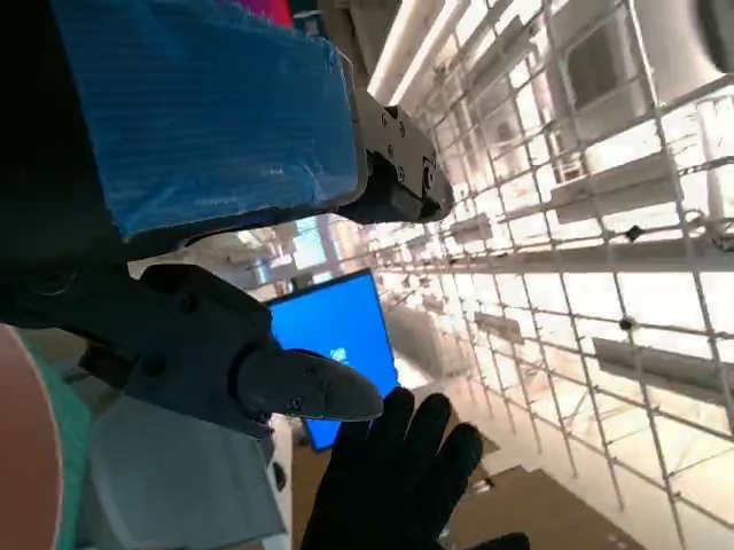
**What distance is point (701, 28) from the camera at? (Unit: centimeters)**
212

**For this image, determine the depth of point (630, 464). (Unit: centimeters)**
343

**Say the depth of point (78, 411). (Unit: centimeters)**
50

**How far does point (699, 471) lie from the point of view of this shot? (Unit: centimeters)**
290

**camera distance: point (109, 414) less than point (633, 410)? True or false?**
True.

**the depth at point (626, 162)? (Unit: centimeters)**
277

